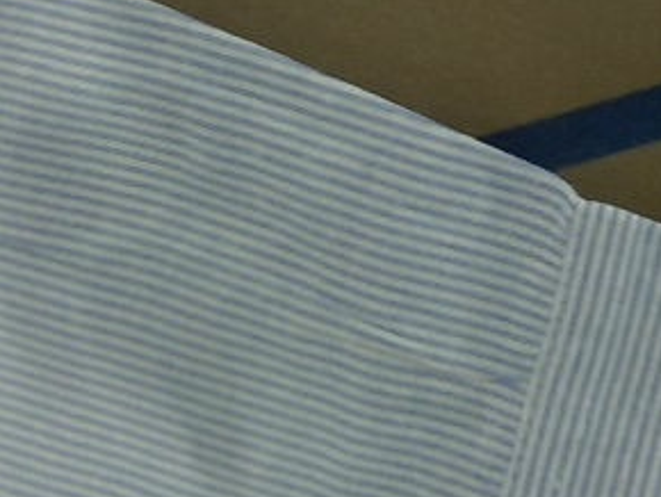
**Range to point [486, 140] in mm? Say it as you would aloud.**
one hundred ninety-three millimetres

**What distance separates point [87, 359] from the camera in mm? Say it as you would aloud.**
two hundred ten millimetres

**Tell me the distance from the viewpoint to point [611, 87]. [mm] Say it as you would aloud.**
one hundred eighty-eight millimetres

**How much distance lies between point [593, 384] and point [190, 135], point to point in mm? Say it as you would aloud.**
eighty-nine millimetres

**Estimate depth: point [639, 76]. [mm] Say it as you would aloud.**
one hundred eighty-seven millimetres

